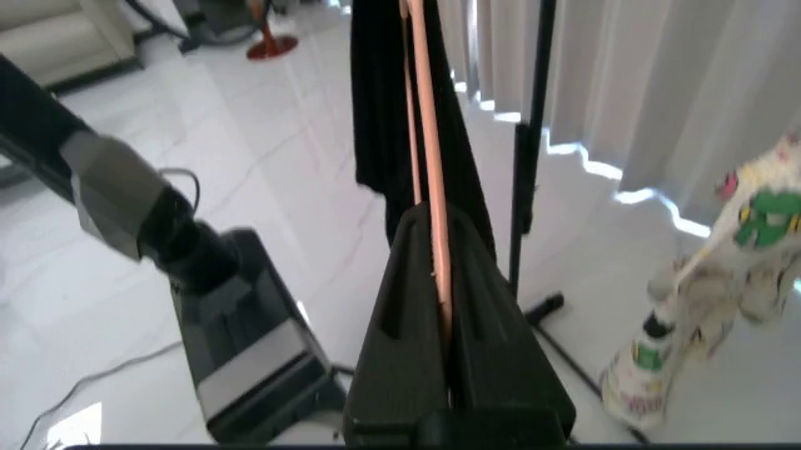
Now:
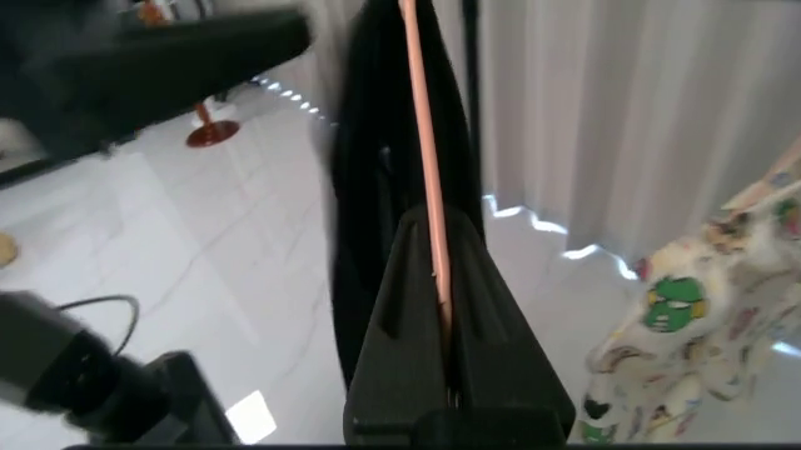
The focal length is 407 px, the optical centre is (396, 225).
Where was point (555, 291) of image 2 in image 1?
[599, 233]
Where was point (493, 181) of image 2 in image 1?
[551, 115]
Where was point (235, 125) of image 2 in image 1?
[293, 41]
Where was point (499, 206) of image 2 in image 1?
[554, 142]
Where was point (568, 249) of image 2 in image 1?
[621, 190]
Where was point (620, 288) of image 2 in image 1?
[671, 236]
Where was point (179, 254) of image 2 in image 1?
[237, 163]
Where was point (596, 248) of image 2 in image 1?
[651, 192]
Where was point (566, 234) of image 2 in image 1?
[620, 178]
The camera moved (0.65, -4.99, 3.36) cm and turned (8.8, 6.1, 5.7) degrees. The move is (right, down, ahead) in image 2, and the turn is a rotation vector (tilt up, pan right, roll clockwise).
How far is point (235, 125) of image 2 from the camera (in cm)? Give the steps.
Same point in image 1: (293, 41)
Lens distortion: small
With the camera's turn undone = (293, 41) rotated by (-8.8, -6.1, -5.7) degrees = (238, 120)
Parallax in y = 120 − 125 = -5 px, too small to triangulate
Estimated depth ≈ 301.3 cm
